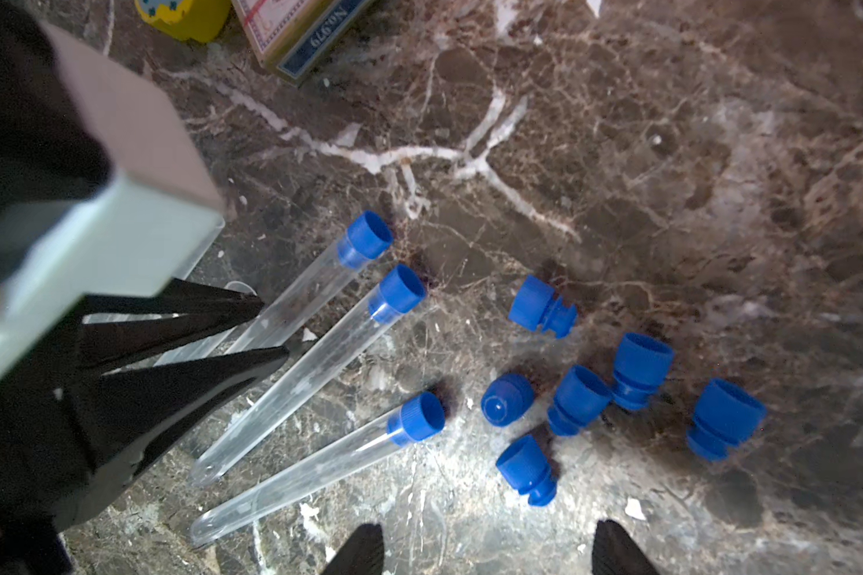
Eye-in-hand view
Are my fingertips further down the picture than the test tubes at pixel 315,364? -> Yes.
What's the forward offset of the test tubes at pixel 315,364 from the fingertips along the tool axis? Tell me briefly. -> Approximately 0.079 m.
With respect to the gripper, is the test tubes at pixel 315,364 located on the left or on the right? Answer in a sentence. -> That's left.
